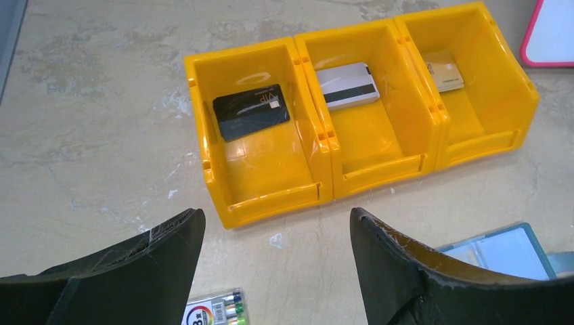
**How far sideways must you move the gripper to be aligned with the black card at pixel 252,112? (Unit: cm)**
left 4.1

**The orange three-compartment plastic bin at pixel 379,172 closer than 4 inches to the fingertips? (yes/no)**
No

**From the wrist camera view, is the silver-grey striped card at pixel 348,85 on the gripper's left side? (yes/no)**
No

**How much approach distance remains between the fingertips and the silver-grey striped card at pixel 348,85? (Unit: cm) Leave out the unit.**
24.4

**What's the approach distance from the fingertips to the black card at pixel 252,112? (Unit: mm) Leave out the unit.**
215

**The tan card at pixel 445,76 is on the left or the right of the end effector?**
right

